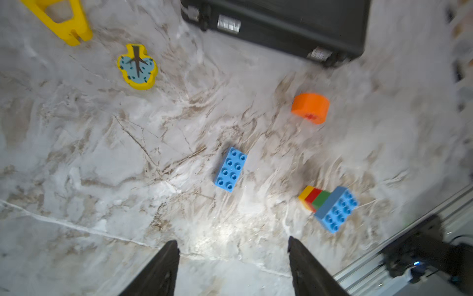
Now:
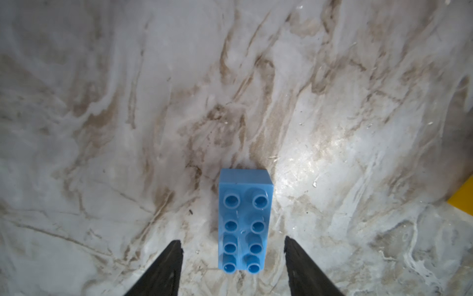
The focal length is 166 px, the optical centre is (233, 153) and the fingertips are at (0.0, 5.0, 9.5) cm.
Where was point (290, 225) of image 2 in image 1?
[244, 184]
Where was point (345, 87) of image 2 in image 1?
[274, 138]
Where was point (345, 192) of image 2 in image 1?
[267, 177]
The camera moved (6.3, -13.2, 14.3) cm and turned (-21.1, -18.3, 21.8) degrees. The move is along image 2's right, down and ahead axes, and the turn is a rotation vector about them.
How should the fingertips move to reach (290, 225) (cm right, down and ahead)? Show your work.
In image 1: (244, 184)
Lens distortion: small
Corrected for the turn = (244, 184) rotated by (21.1, 18.3, -21.8) degrees = (300, 105)
Parallax in y = 105 − 225 = -120 px
Pixels from centre = 105 − 153 = -48 px
Depth = (focal length × move down − pixels from centre × move ahead) ÷ parallax = (166 × (-13.2) − (-48) × 14.3) ÷ (-120) = (-2191.2 − (-686.4)) ÷ (-120) = -1504.8 ÷ (-120) = 12.5 cm
Right of the camera ≈ 4.3 cm
Down from the camera ≈ 5.1 cm
Offset = (right, down, depth) − fingertips = (4.3, 5.1, 12.5) − (0.0, 5.0, 9.5) = (4.3, 0.1, 3.0) cm
Would the fingertips close on that exact spot? no
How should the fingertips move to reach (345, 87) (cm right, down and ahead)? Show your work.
In image 1: (274, 138)
Lens distortion: small
Corrected for the turn = (274, 138) rotated by (21.1, 18.3, -21.8) degrees = (322, 33)
Parallax in y = 33 − 87 = -54 px
Pixels from centre = 33 − 153 = -120 px
Depth = (focal length × move down − pixels from centre × move ahead) ÷ parallax = (166 × (-13.2) − (-120) × 14.3) ÷ (-54) = (-2191.2 − (-1716)) ÷ (-54) = -475.2 ÷ (-54) = 8.8 cm
Right of the camera ≈ 6.0 cm
Down from the camera ≈ -3.2 cm
Offset = (right, down, depth) − fingertips = (6.0, -3.2, 8.8) − (0.0, 5.0, 9.5) = (6.0, -8.2, -0.7) cm
Would the fingertips close on that exact spot? no
